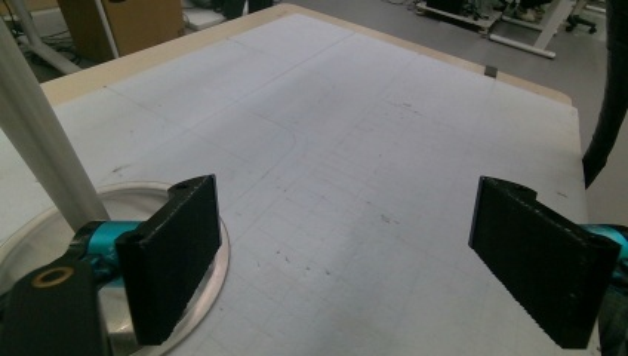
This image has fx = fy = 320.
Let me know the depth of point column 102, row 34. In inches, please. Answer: 57.5 in
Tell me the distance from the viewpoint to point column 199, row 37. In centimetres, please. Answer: 52.5 cm
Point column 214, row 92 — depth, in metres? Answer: 0.382 m
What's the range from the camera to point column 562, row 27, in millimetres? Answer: 3311 mm
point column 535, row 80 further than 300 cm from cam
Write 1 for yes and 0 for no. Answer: 0
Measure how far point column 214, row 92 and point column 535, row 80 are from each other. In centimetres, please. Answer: 250.9 cm
